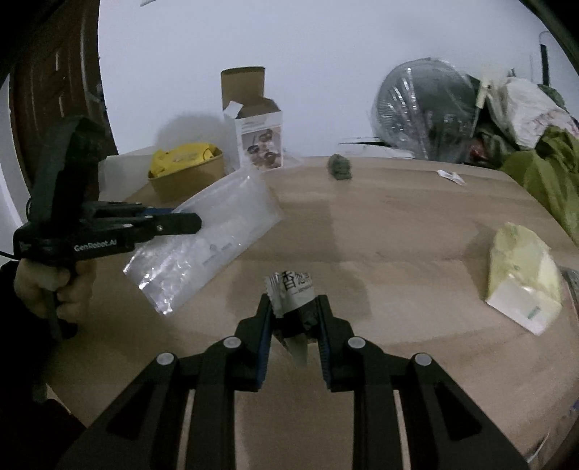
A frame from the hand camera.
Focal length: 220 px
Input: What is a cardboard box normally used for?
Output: It is normally used for storing or carrying things.
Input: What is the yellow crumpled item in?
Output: A low brown box.
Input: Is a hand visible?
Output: Yes, a hand is visible at the left edge.
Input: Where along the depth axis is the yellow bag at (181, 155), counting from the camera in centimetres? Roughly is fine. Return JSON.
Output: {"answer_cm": 39}
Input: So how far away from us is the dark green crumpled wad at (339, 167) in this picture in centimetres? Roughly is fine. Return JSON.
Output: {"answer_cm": 38}
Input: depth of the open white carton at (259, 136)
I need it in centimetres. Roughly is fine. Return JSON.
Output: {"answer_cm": 37}
